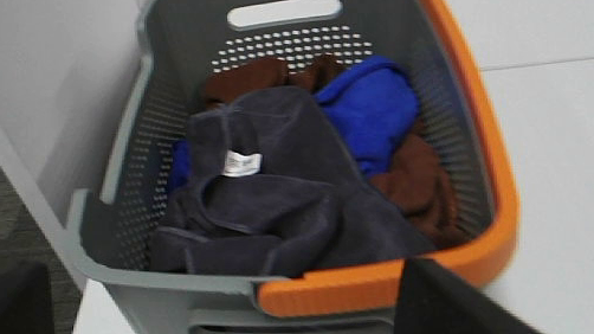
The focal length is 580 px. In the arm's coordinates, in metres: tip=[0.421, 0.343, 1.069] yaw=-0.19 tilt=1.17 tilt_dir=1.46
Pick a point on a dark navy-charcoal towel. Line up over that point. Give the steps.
Dark navy-charcoal towel: pixel (266, 193)
Spot straight below the gripper: below the picture
Error right in the picture ≈ -0.005 m
Error up in the picture ≈ 0.232 m
Picture right, in the arm's axes = (cos(yaw), sin(yaw)) = (cos(-0.19), sin(-0.19)) = (0.982, -0.189)
Picture up, in the arm's axes = (-sin(yaw), cos(yaw)) = (0.189, 0.982)
Move = error right · picture right + error up · picture up = -0.005 · (0.982, -0.189) + 0.232 · (0.189, 0.982) = (0.039, 0.229) m
Target = tip + move = (0.421, 0.343) + (0.039, 0.229) = (0.460, 0.572) m
Distance to move = √(0.039² + 0.229²) = 0.232 m
Already lined up (within 0.02 m)? 0.232 ≥ 0.02, so no
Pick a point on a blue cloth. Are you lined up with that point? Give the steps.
Blue cloth: pixel (372, 109)
Spot straight below the gripper: below the picture
Error right in the picture ≈ 0.095 m
Error up in the picture ≈ 0.346 m
Picture right, in the arm's axes = (cos(yaw), sin(yaw)) = (cos(-0.19), sin(-0.19)) = (0.982, -0.189)
Picture up, in the arm's axes = (-sin(yaw), cos(yaw)) = (0.189, 0.982)
Move = error right · picture right + error up · picture up = 0.095 · (0.982, -0.189) + 0.346 · (0.189, 0.982) = (0.159, 0.322) m
Target = tip + move = (0.421, 0.343) + (0.159, 0.322) = (0.580, 0.665) m
Distance to move = √(0.159² + 0.322²) = 0.359 m
Lined up (within 0.02 m)? 0.359 ≥ 0.02, so no
